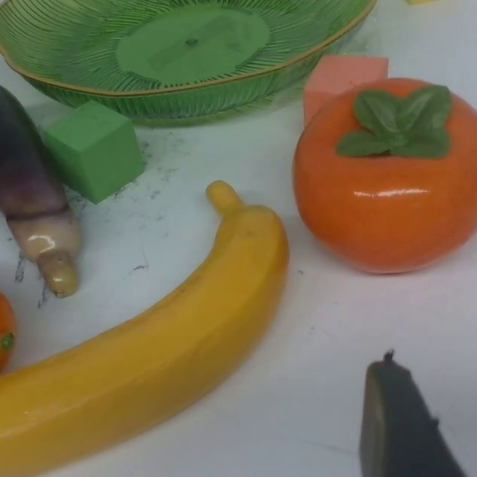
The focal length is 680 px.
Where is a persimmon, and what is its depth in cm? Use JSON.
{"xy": [396, 152], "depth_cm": 26.2}
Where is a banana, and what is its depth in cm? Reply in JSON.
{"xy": [59, 409], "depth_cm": 22.4}
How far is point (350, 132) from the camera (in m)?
0.28
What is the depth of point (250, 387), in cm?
26.4
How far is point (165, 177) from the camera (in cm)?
37.0
